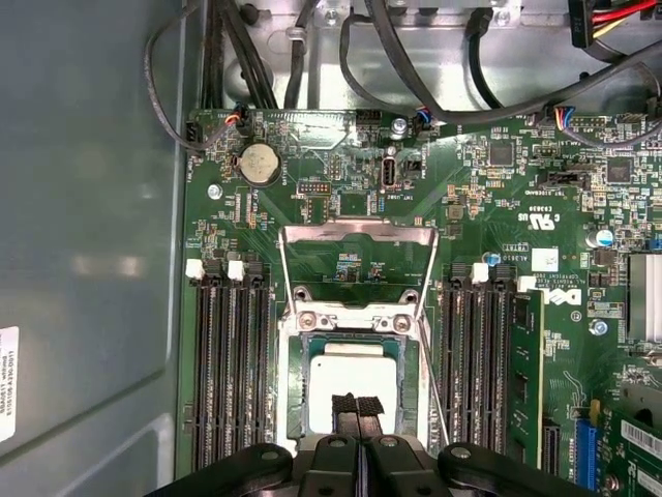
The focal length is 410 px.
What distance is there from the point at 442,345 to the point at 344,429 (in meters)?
0.091

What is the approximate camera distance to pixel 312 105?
0.227m

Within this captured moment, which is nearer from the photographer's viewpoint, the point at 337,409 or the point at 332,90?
the point at 337,409

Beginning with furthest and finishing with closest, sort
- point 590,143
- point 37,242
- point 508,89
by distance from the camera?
point 508,89 → point 590,143 → point 37,242

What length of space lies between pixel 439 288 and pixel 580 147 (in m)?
0.101

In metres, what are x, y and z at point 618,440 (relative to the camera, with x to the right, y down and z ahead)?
(0.124, 0.080, 0.174)

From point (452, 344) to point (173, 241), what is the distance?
0.149 m

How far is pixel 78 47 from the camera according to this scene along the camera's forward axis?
0.431ft

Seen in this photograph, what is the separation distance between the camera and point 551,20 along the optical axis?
0.221 meters

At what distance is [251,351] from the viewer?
0.686ft

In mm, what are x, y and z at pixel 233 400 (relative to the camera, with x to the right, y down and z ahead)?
(-50, 74, 207)

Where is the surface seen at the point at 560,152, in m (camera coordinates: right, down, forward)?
(0.116, -0.051, 0.205)

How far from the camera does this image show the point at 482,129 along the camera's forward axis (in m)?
0.207

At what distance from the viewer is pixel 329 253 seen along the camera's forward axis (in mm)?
209

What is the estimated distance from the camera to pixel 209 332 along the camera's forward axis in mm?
210

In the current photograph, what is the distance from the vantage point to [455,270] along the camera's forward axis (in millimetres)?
201

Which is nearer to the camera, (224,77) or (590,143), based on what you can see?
(590,143)

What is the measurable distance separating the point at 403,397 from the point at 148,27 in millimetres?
208

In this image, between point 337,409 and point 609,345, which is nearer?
point 337,409

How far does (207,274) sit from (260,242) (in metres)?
0.031

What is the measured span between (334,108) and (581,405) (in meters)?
0.200

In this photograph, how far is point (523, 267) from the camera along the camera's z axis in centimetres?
20.4

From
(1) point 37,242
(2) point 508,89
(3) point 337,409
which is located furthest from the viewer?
(2) point 508,89
